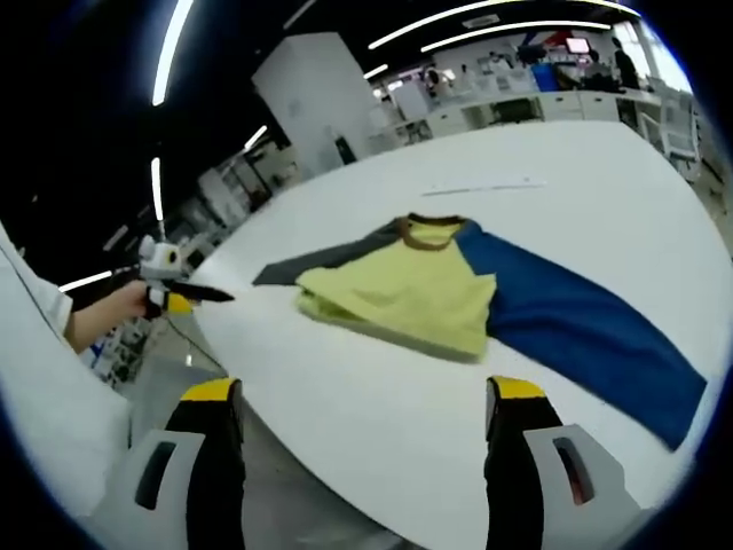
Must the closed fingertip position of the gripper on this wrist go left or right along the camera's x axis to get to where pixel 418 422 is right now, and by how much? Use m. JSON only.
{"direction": "right", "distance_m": 0.042}

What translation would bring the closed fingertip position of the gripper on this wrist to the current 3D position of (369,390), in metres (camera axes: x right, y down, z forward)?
(-0.004, 0.074, 0.125)

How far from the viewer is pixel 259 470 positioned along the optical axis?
0.695 ft

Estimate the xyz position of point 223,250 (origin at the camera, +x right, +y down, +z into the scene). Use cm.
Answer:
(-92.3, -16.3, 142.5)

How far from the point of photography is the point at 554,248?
25.5cm

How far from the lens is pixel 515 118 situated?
2.12 metres

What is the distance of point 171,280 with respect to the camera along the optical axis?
0.35 m

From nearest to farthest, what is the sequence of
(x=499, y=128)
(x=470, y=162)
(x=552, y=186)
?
(x=552, y=186) → (x=470, y=162) → (x=499, y=128)

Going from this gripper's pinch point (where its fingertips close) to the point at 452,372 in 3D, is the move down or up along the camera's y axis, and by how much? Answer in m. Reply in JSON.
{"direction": "down", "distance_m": 0.044}

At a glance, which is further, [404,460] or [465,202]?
[465,202]

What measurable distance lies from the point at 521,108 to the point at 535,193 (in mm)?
2977

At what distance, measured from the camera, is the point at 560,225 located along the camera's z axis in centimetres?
27.4

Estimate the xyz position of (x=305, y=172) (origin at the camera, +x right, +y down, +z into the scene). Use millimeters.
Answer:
(-851, -1508, 3294)

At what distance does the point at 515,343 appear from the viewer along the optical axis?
20.3 cm

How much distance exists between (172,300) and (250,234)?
1.07 metres

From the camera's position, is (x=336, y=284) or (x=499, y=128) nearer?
(x=336, y=284)

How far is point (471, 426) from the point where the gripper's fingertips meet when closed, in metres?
0.12

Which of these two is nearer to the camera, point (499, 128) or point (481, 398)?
point (481, 398)

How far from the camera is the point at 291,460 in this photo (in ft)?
0.72

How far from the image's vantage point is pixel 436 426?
0.611 feet

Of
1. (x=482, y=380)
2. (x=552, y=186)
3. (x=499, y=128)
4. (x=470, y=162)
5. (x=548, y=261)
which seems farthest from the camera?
(x=499, y=128)

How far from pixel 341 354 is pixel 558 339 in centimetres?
26.3

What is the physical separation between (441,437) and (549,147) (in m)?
0.73

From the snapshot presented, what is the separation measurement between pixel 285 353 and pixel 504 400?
352 millimetres

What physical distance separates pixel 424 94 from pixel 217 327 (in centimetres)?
263.6

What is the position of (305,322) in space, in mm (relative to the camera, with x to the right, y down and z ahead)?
(-99, 82, 405)

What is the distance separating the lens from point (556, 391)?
0.481 feet
